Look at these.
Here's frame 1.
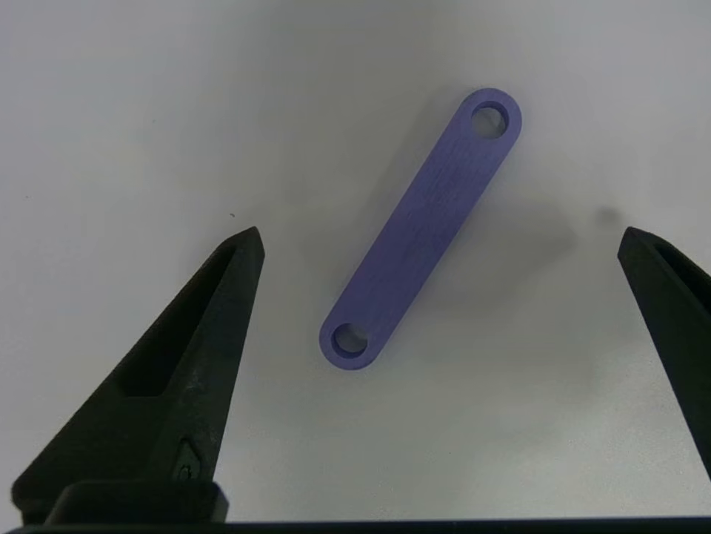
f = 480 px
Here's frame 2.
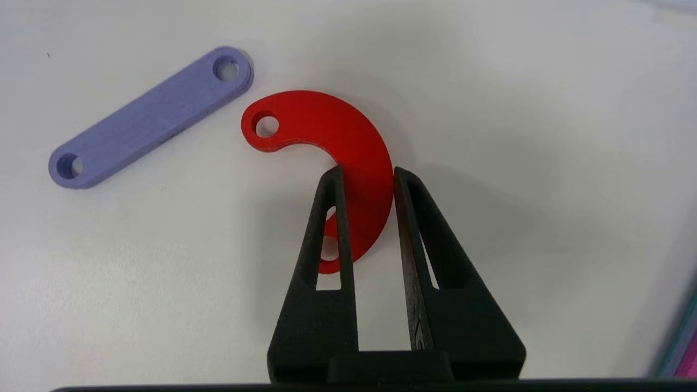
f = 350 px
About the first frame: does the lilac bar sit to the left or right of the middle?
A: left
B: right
B
